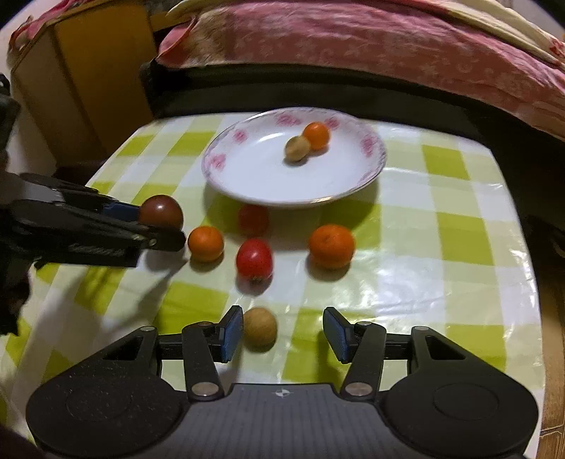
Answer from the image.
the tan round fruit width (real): 3 cm
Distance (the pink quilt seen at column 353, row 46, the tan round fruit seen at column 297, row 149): 17 cm
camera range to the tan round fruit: 26 cm
